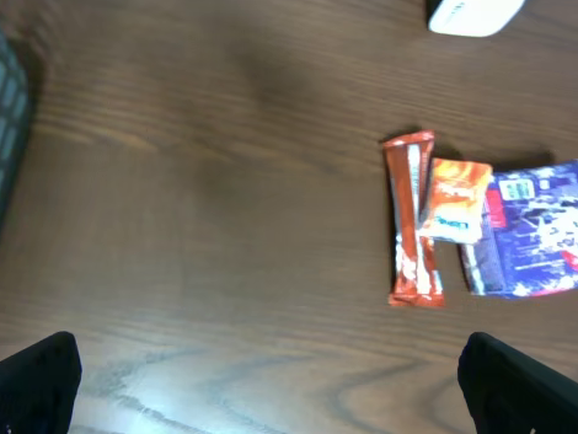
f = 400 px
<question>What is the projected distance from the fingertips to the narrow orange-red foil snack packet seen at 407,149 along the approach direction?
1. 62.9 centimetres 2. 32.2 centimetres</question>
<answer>2.</answer>
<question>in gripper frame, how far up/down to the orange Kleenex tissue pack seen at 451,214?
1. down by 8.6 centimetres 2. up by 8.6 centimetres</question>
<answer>1.</answer>
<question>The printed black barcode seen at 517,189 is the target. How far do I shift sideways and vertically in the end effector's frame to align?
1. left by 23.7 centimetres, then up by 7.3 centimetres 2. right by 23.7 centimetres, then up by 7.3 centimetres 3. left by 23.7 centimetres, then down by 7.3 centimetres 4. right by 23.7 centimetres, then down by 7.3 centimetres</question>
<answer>4.</answer>
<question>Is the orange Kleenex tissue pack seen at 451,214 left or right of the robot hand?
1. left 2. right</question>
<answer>2.</answer>
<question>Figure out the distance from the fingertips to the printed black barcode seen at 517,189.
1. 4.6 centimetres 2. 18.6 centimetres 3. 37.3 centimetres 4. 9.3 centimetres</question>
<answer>3.</answer>
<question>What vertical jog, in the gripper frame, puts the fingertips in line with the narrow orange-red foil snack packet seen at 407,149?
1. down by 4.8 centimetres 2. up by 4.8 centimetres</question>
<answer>1.</answer>
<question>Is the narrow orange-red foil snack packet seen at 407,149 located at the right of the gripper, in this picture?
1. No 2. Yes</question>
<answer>2.</answer>
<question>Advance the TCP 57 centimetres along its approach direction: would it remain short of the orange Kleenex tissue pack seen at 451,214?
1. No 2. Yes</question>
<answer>1.</answer>
